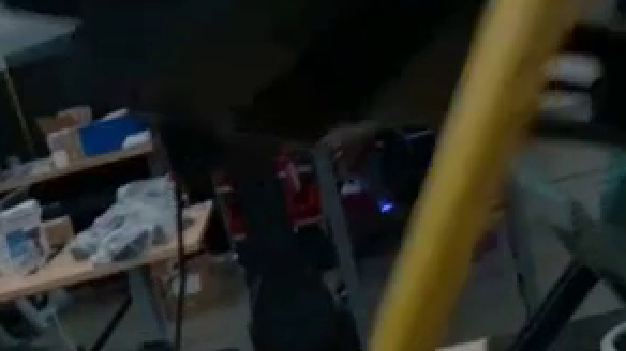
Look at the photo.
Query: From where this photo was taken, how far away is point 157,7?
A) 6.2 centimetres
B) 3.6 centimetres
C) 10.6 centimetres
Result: C
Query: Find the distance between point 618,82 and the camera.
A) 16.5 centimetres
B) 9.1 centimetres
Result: A
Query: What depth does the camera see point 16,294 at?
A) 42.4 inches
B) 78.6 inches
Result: B
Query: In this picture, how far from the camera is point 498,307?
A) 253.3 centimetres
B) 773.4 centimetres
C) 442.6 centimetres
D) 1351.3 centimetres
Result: A
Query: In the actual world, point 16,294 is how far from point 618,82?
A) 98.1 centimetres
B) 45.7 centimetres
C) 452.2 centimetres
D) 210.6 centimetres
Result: D
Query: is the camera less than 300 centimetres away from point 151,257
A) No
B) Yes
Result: B
